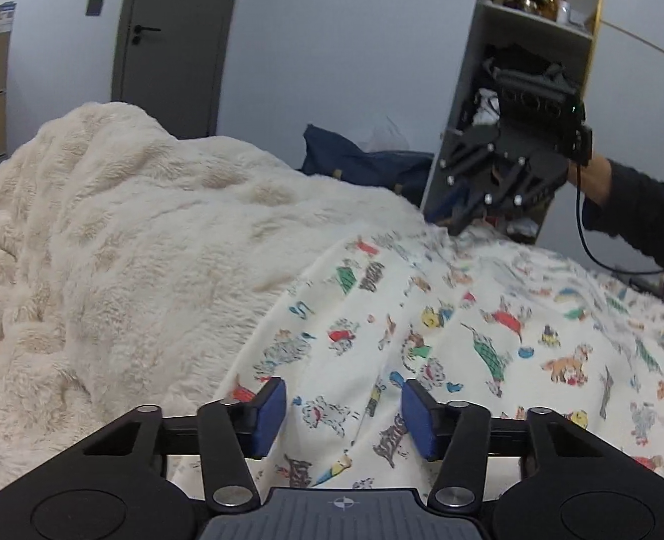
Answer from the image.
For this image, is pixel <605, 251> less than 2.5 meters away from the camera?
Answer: Yes
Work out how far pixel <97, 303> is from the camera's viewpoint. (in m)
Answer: 0.26 meters
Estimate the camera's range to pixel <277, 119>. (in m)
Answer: 2.13 meters
